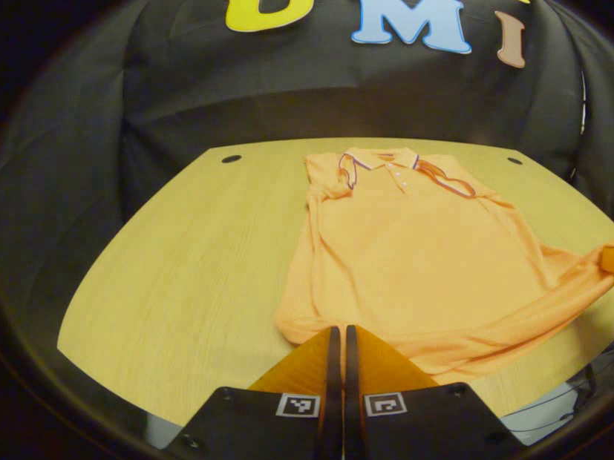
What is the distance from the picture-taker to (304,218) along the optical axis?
36.1 centimetres

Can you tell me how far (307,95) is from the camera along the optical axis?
2.062 ft

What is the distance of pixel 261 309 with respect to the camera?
23.6cm

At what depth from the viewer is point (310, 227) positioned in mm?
331

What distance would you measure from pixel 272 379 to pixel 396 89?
79.7cm

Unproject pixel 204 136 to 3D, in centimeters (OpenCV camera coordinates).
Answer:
(-38.0, -37.2, 73.7)

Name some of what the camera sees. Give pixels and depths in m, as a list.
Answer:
- black cloth wall (327, 94): 0.620 m
- collar (379, 161): 0.493 m
- wooden table (185, 286): 0.268 m
- orange polo shirt (415, 264): 0.256 m

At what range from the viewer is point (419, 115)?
0.62 m

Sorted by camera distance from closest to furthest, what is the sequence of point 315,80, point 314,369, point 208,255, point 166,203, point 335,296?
point 314,369, point 335,296, point 208,255, point 166,203, point 315,80

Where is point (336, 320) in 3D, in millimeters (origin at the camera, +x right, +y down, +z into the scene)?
(26, 97, 208)

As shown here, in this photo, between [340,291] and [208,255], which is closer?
[340,291]

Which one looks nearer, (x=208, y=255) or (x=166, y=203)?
(x=208, y=255)

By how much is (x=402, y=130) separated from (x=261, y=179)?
509 mm

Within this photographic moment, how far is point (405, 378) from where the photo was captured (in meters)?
0.08

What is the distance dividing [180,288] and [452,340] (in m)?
0.31

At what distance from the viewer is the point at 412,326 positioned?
193 mm

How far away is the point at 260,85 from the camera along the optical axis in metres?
0.62

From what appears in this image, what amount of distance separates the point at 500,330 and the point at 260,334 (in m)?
0.23
